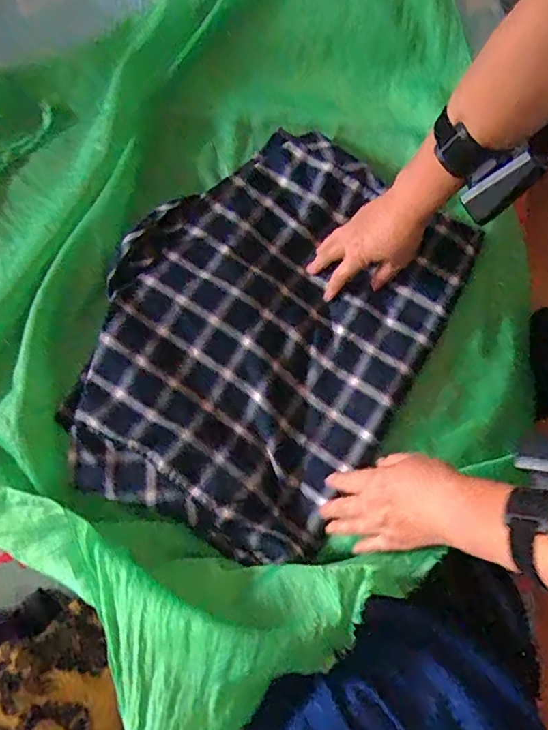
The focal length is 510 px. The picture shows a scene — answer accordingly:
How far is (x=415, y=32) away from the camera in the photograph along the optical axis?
25.97 inches

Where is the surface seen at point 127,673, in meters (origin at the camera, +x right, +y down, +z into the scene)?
(-0.116, 0.244, 0.408)

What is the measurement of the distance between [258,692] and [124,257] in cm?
47.3

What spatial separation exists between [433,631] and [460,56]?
2.291 ft

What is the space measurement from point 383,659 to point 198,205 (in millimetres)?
544

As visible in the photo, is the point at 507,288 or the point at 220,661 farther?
the point at 507,288

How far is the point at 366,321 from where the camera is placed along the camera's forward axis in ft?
2.035

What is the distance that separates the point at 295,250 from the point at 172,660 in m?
0.470

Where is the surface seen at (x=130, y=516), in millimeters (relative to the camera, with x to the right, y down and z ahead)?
(-154, 163, 550)

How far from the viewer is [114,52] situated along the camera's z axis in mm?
614

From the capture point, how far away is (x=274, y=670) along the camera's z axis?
408mm

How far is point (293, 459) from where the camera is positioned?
1.905 ft

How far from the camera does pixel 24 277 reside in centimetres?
62.3

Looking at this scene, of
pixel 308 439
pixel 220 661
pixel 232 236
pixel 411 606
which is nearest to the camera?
pixel 220 661

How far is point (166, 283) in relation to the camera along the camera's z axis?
0.611 m

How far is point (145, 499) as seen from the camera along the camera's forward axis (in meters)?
0.556

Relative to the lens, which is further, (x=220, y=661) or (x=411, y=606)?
(x=411, y=606)

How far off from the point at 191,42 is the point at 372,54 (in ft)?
0.802

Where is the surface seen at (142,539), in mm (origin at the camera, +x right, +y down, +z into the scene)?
(-138, 184, 540)

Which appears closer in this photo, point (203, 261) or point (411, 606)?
point (411, 606)

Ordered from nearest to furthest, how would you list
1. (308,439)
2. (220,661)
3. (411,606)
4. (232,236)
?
(220,661)
(411,606)
(308,439)
(232,236)

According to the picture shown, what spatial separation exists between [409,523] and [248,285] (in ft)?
1.095

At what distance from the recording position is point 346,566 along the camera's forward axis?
0.468 m
